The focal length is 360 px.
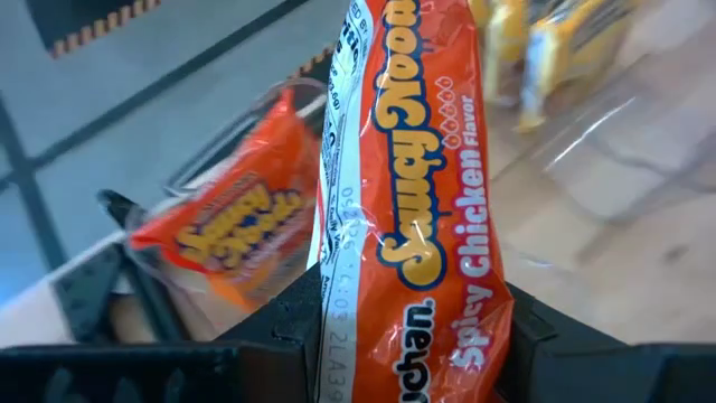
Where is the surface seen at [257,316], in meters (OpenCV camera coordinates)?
(-0.019, 0.021, 0.068)

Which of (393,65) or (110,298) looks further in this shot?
(110,298)

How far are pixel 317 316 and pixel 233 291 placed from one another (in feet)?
0.756

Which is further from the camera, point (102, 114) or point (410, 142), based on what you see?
point (102, 114)

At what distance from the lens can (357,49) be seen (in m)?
0.092

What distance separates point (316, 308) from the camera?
0.071 m

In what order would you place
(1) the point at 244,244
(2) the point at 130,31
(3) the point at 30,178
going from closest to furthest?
(1) the point at 244,244 < (3) the point at 30,178 < (2) the point at 130,31

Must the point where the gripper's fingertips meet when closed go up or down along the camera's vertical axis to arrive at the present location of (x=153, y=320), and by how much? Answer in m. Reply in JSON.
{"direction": "down", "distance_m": 0.078}

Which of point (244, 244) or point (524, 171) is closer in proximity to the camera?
point (244, 244)

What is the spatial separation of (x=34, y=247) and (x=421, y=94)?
5.607 feet

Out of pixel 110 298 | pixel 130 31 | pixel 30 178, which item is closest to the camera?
pixel 110 298

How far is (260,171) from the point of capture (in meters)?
0.245

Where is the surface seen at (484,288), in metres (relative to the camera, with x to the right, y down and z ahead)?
(0.022, 0.015, 0.065)

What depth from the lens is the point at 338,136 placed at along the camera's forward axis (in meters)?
0.090

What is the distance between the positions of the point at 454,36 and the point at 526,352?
0.068m

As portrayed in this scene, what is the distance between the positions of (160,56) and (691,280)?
1838mm

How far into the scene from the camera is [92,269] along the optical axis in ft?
1.041

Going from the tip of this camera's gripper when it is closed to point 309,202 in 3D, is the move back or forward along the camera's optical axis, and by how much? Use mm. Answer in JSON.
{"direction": "forward", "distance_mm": 166}

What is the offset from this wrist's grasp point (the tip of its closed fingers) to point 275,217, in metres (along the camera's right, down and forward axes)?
(-0.073, -0.010, 0.157)

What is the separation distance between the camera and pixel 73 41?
5.354 ft

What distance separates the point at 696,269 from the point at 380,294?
1.170 ft

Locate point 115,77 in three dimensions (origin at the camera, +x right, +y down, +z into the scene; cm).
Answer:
(-104.8, -54.4, 153.3)

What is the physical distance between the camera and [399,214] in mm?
69

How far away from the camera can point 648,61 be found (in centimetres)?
36.7

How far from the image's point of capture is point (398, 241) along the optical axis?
0.067m

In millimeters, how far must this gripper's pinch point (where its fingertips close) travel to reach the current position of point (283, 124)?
170

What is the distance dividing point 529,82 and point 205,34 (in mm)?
1656
